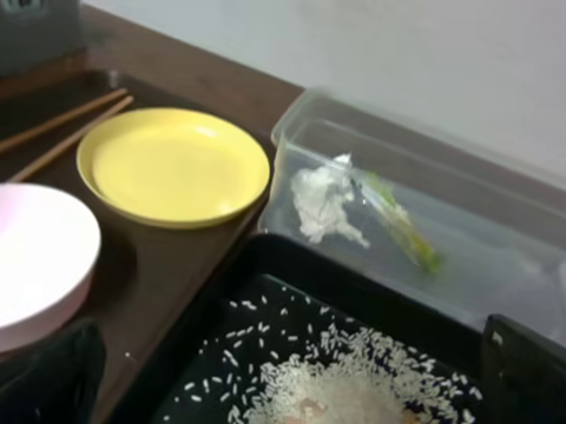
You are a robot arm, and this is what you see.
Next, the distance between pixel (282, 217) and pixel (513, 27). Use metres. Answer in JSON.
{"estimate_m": 0.398}
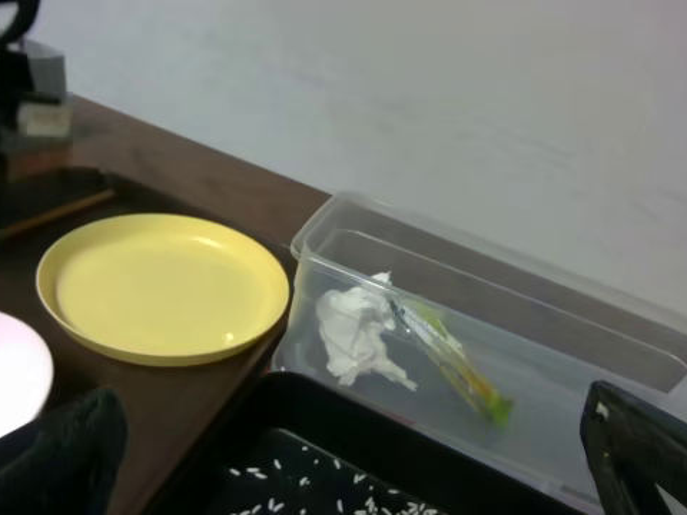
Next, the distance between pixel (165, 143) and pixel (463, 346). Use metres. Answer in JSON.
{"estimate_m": 0.522}
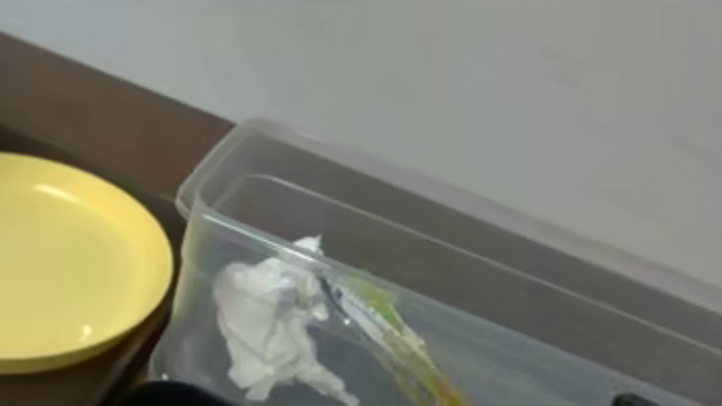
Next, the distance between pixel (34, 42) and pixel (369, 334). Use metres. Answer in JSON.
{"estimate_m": 0.521}
